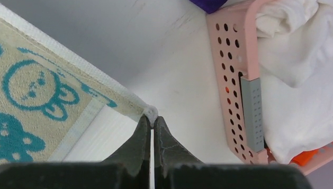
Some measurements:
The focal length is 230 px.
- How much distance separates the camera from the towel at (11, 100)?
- 206 mm
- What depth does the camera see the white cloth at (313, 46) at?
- 200 mm
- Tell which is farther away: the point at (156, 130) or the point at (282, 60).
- the point at (282, 60)
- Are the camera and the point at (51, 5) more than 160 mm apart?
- yep
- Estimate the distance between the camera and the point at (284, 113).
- 257 mm
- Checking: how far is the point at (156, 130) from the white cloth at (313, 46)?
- 166 mm
